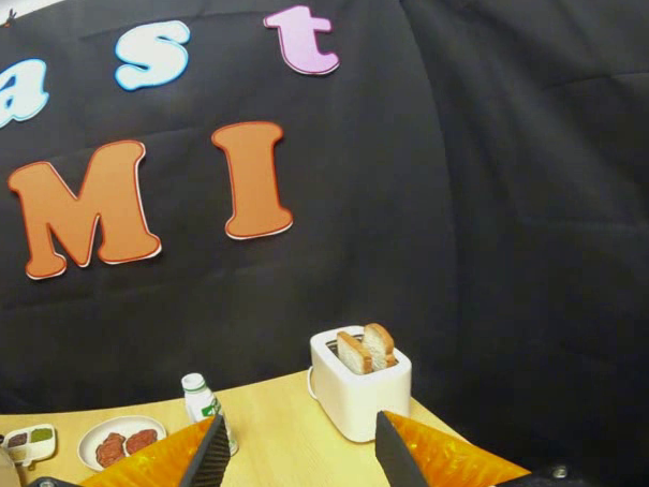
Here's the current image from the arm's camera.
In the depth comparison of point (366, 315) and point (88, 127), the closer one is point (88, 127).
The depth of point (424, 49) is 35.9 inches.
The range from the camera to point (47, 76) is 22.0 inches.
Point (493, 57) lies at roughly 27.9 inches from the camera.
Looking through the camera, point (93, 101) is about 24.5 inches away.
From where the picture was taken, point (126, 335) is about 28.1 inches away.
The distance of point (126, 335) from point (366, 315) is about 25.2 inches.
